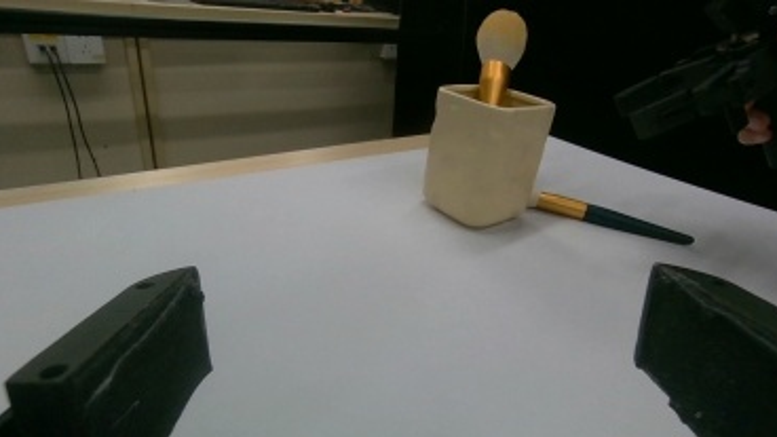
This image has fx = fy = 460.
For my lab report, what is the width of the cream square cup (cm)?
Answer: 9.4 centimetres
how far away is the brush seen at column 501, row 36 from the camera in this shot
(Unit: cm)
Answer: 38.3 centimetres
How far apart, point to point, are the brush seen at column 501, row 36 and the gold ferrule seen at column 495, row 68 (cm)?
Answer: 2.6 centimetres
